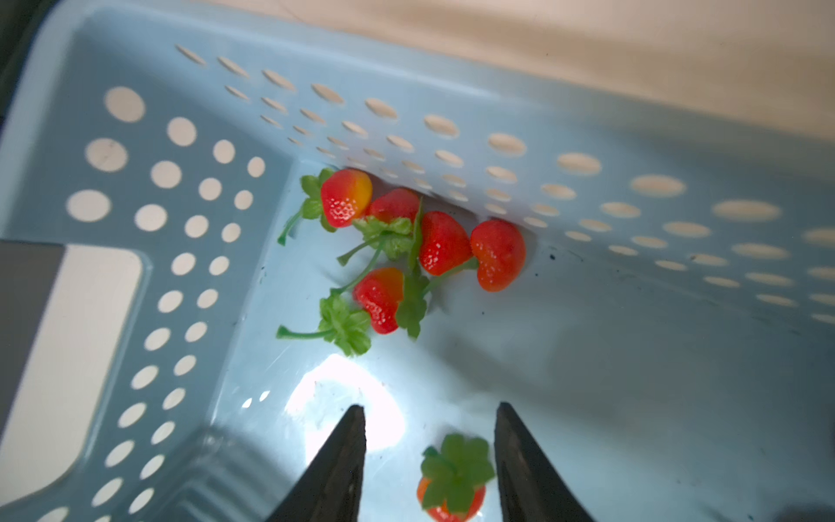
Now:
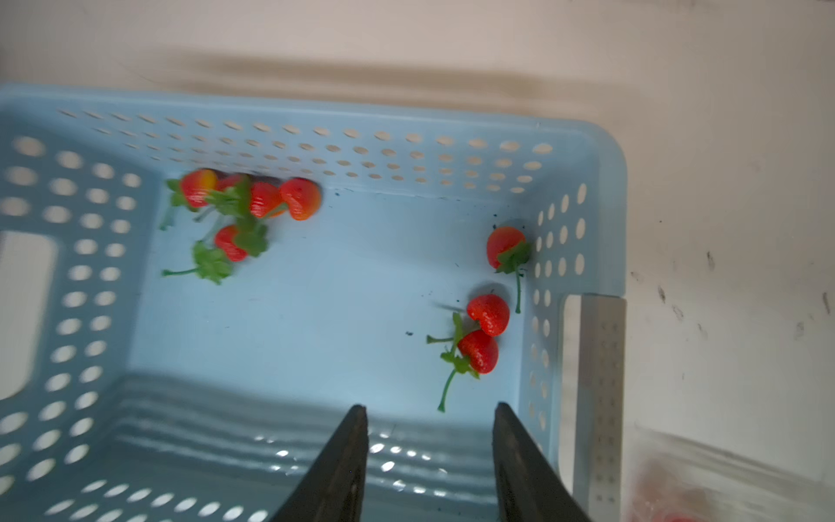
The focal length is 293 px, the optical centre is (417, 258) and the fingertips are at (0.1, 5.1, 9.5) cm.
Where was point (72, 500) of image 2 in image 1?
out of view
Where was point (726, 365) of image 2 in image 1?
out of view
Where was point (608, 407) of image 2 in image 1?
out of view
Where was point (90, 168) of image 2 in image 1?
[207, 146]
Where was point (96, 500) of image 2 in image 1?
out of view
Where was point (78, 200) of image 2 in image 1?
[183, 196]
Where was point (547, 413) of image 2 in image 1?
out of view
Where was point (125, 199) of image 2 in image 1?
[243, 193]
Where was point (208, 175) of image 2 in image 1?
[363, 185]
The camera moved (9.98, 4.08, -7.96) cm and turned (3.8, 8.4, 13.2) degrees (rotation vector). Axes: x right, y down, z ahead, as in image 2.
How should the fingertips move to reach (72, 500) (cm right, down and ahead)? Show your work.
In image 1: out of view, so can't triangulate
Depth ≈ 17.7 cm
Right of the camera ≈ -20.9 cm
Down from the camera ≈ 13.6 cm
From the fingertips = (right, down, depth) - fingertips = (-20.9, 13.6, 17.7) - (0.1, 5.1, 9.5) = (-21.0, 8.5, 8.2) cm
Between the fingers? no
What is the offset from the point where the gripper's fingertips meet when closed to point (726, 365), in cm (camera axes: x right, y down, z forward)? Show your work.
In image 1: out of view, so can't triangulate
Depth ≈ 18.8 cm
Right of the camera ≈ 19.9 cm
Down from the camera ≈ 6.4 cm
From the fingertips = (right, down, depth) - fingertips = (19.9, 6.4, 18.8) - (0.1, 5.1, 9.5) = (19.8, 1.3, 9.3) cm
Between the fingers? no
